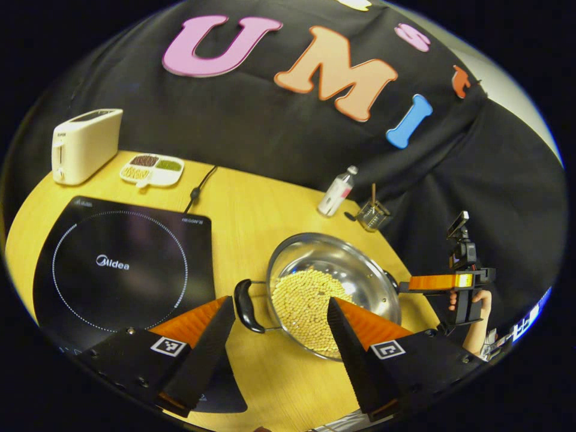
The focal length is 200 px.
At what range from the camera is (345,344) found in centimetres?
8.7

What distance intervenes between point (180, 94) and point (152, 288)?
504 mm

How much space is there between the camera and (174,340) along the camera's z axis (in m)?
0.061

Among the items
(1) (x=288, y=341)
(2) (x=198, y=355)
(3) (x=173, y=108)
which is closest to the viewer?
(2) (x=198, y=355)

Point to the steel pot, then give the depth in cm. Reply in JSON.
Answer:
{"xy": [334, 288], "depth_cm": 32.4}

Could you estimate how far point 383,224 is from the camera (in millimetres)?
633

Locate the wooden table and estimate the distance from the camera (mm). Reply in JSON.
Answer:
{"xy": [254, 216], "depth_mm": 431}

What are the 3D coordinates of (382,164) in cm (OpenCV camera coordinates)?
(38.9, -24.0, 69.7)

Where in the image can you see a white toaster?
[83,144]

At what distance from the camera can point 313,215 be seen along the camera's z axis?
1.809 feet

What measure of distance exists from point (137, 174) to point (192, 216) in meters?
0.233

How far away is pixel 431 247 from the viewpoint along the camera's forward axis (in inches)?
31.11

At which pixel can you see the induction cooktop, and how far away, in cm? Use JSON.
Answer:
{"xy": [121, 264], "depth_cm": 15.6}

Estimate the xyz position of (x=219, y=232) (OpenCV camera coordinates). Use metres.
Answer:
(-0.128, 0.035, 0.344)

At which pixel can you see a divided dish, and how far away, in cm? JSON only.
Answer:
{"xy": [151, 169], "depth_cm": 37.3}

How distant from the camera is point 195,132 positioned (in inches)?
17.36

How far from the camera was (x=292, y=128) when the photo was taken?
1.664 feet

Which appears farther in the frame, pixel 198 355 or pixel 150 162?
pixel 150 162

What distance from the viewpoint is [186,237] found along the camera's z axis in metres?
0.243

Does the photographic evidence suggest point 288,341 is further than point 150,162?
No

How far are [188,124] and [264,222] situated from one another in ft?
1.222

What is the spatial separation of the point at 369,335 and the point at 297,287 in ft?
0.736
